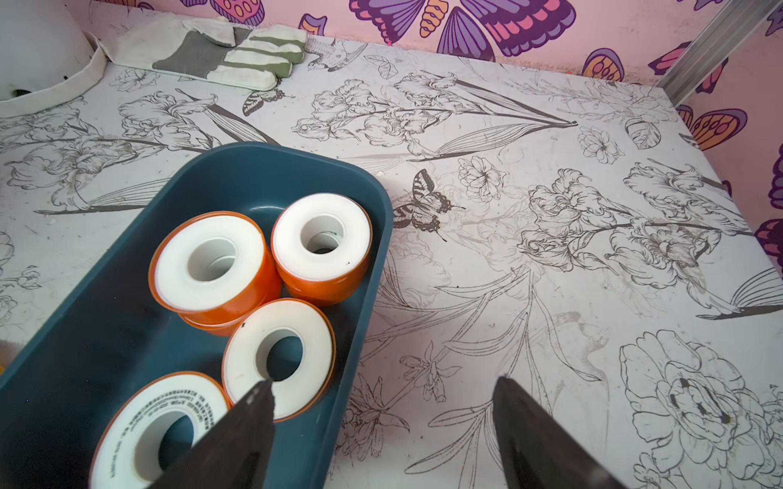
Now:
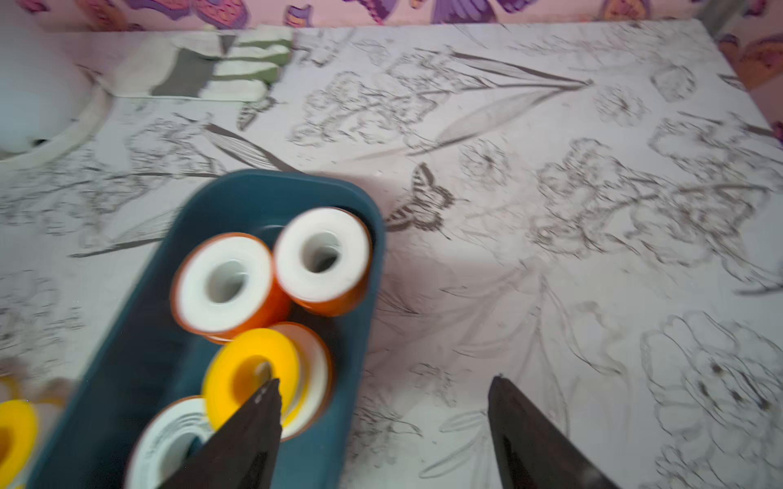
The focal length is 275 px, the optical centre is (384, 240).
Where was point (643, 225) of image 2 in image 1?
[619, 249]
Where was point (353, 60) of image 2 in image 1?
[363, 70]
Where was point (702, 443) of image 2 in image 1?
[674, 452]
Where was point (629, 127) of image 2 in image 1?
[607, 165]
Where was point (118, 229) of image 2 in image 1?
[96, 191]
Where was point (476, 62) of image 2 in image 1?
[476, 91]
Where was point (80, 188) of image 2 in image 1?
[60, 144]
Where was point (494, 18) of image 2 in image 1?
[493, 58]
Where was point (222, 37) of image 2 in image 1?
[235, 28]
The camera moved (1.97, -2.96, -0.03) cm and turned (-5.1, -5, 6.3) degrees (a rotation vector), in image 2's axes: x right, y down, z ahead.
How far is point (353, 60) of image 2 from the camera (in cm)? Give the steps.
Match in image 1: (363, 70)
Lens distortion: small, but non-square pixels can throw off triangulation
Estimated depth ≈ 38.7 cm
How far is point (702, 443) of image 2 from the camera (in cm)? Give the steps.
Match in image 1: (674, 452)
Lens distortion: small, but non-square pixels can throw off triangulation
Estimated depth ≈ 18.6 cm
